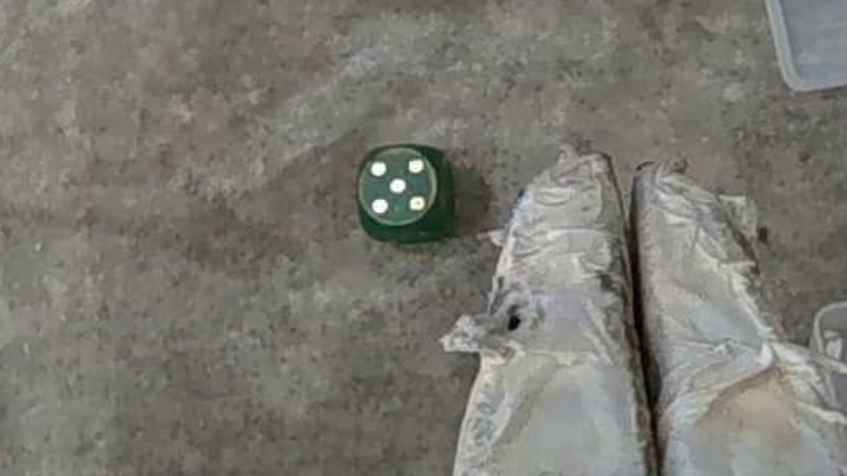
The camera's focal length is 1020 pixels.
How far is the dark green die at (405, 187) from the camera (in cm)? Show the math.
True size ≈ 5.8 cm
Edges: (405, 144), (405, 243)
Size in pixels = 243 - 144 = 99 px
Depth = focal length · true size / size in pixels = 1020 · 5.8 / 99 = 59.8 cm
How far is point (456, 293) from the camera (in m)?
0.631
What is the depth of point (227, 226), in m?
0.652
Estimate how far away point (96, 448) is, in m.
0.636
